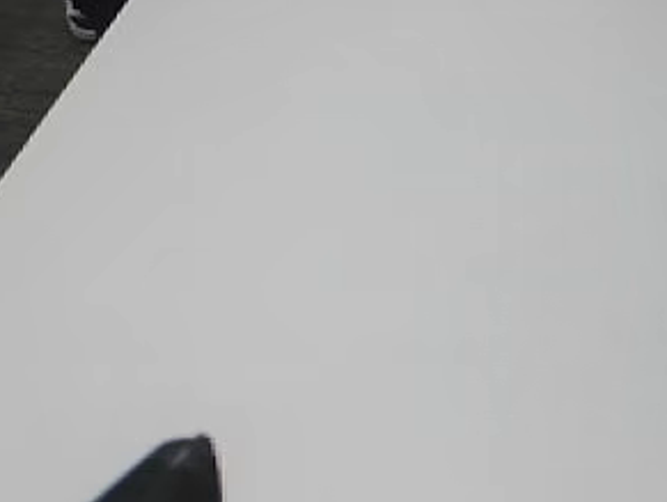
Query: How far does point (x=464, y=145) lie from the point of view of this shot?
Result: Approx. 52 cm
Query: From this vantage point, how far off is point (x=603, y=312)?
Result: Approx. 45 cm
Query: How far away does point (x=53, y=333) sit from the point where this was shot?
Result: Approx. 47 cm
